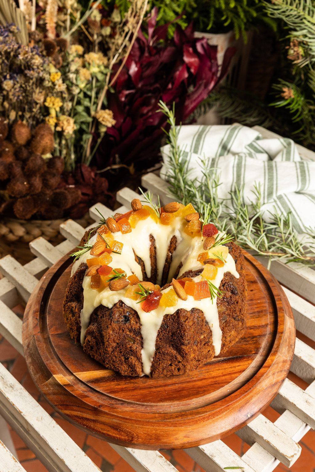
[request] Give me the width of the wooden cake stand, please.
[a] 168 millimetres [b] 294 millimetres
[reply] [b]
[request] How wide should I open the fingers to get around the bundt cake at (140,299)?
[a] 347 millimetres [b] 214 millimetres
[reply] [b]
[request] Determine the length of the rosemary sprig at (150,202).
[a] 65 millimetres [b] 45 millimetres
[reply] [b]
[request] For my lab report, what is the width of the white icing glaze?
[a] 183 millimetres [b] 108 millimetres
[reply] [a]
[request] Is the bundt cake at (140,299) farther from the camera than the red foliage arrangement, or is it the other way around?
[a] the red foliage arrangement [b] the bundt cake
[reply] [a]
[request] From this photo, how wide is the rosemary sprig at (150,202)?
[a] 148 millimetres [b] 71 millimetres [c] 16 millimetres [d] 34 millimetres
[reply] [c]
